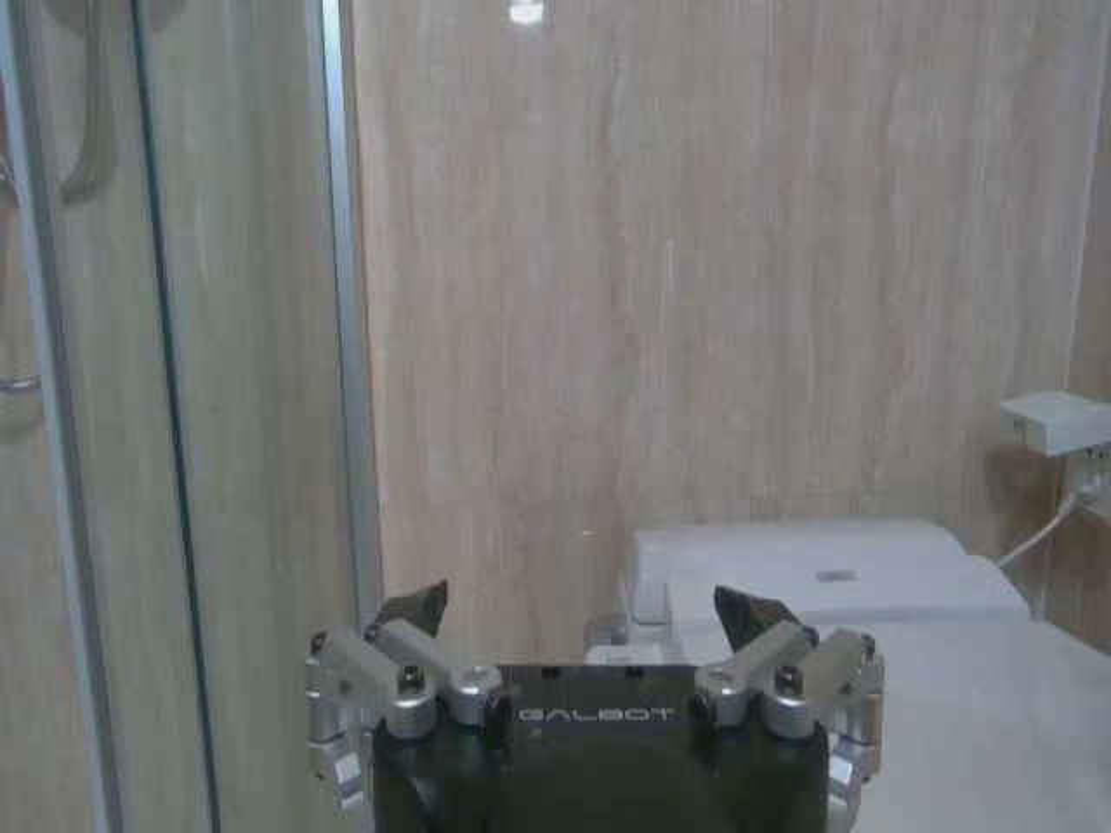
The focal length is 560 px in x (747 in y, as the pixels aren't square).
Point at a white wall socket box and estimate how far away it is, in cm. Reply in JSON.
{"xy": [1059, 424], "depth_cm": 72.3}
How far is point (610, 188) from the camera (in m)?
0.810
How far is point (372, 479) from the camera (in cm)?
84.5
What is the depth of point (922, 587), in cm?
61.7
